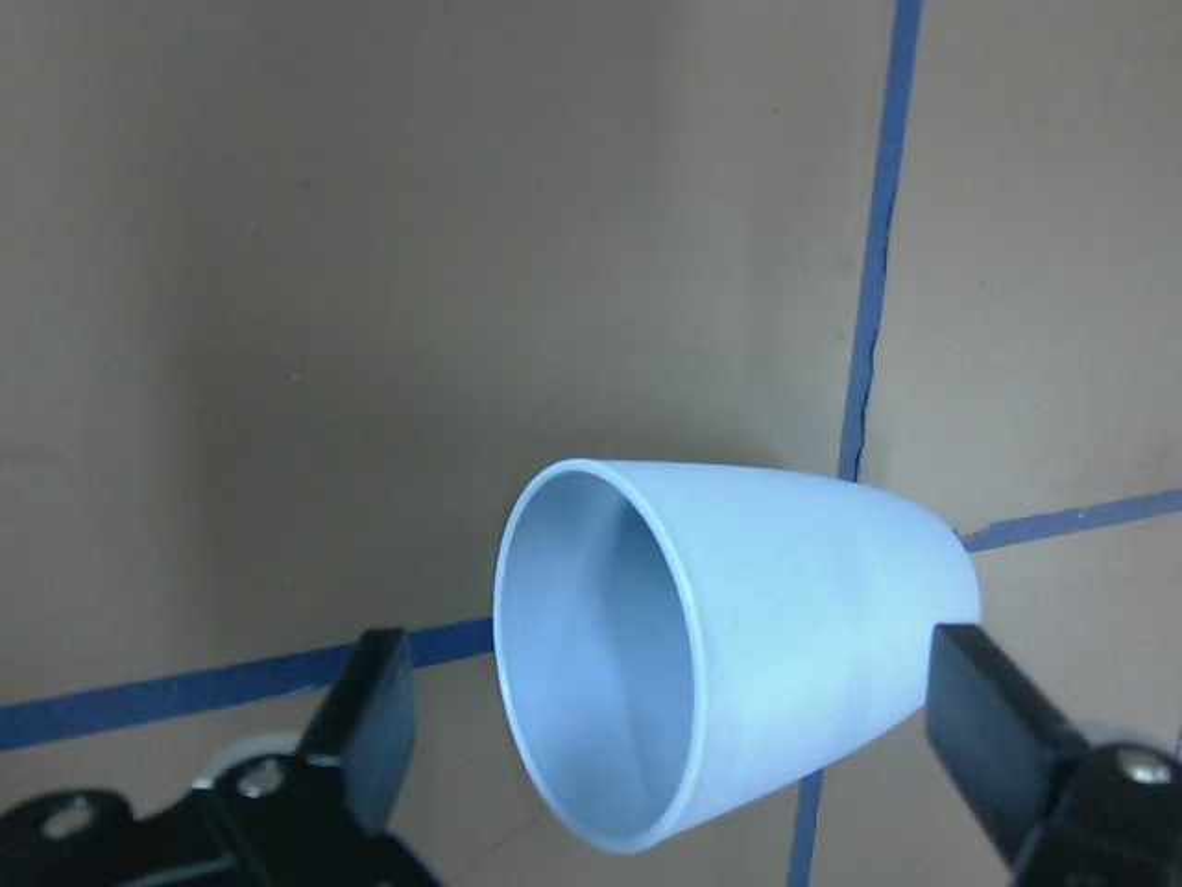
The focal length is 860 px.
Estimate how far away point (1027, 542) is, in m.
0.318
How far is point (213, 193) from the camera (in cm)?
16.6
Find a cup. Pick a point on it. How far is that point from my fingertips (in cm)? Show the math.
Where the fingertips would meet: at (668, 650), depth ≈ 15.9 cm
Cup: at (711, 629), depth ≈ 15.2 cm
Forward = object depth - fingertip depth = 15.2 - 15.9 = -0.7 cm
Right of the fingertips ≈ 0.7 cm
Down from the fingertips ≈ -0.5 cm
Total distance = sqrt(forward^2 + right^2 + down^2) = sqrt((-0.7)^2 + 0.7^2 + (-0.5)^2) = 1.1 cm
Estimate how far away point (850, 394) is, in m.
0.258
